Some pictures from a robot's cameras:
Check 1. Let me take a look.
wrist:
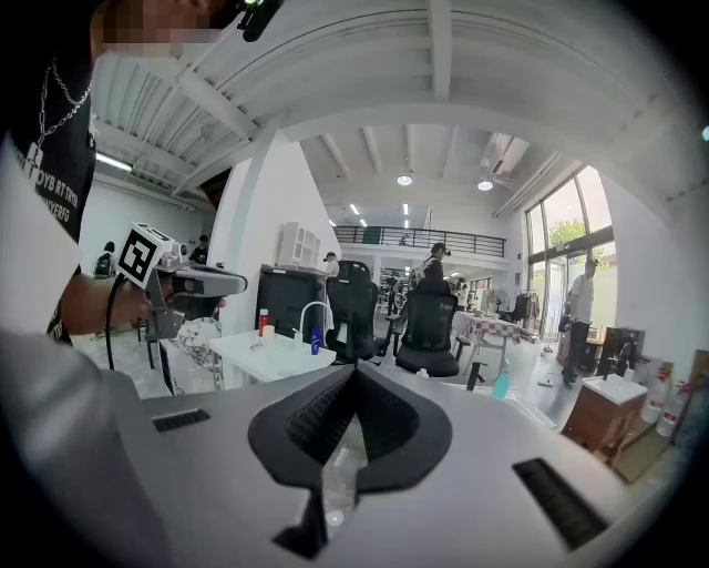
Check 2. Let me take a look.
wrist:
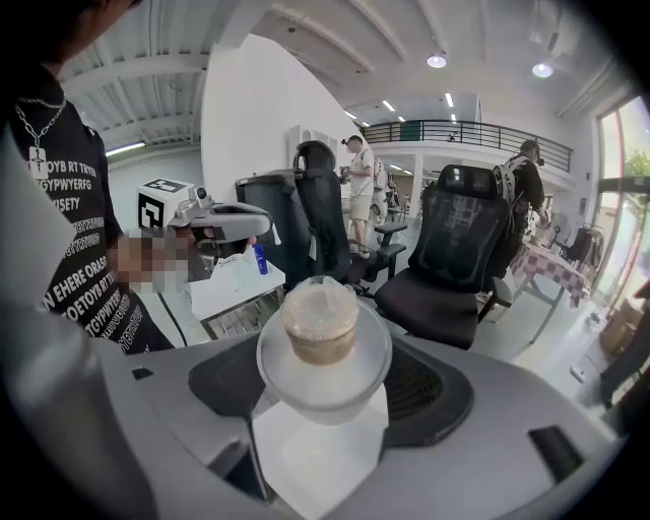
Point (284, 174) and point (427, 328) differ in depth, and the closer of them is point (427, 328).
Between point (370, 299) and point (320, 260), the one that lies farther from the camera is point (370, 299).
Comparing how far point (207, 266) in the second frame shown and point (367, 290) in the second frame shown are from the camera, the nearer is point (207, 266) in the second frame shown.
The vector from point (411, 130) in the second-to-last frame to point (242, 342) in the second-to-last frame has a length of 655cm.
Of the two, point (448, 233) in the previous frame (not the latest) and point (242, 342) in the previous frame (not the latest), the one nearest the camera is point (242, 342) in the previous frame (not the latest).
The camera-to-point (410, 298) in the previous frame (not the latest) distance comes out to 170cm.
